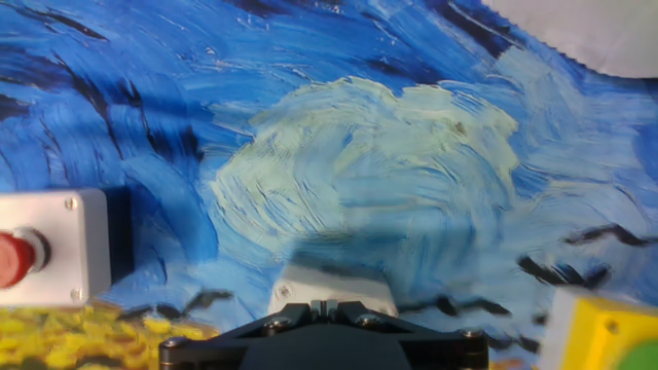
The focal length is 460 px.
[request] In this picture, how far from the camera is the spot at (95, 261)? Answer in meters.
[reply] 0.296 meters
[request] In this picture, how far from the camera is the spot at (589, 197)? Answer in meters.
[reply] 0.347 meters
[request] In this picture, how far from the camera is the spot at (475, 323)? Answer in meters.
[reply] 0.355 meters
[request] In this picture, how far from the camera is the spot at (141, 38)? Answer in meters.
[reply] 0.340 meters
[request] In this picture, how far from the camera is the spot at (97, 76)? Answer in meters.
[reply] 0.342 meters
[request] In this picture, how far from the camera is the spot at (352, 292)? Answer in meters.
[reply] 0.272 meters
